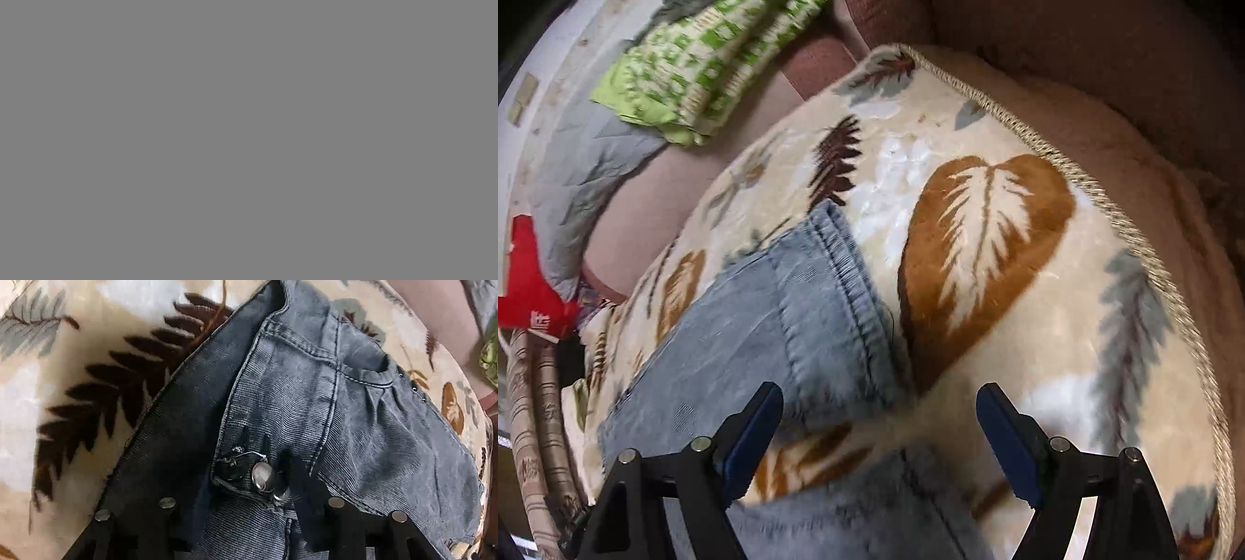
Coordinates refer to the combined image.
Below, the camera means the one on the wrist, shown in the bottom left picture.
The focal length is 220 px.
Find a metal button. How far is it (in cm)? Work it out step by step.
Pixel: (262, 475)
Edge pixels: (251, 477), (276, 477)
Size in the image = 276 − 251 = 25 px
Physical size ≈ 1.2 cm
Depth = focal length × physical size / size in the image = 220 × 1.2 / 25 = 10.6 cm
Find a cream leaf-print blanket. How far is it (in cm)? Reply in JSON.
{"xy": [107, 311], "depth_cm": 9.1}
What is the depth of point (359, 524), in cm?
6.1
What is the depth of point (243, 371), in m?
0.126
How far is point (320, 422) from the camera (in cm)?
12.8
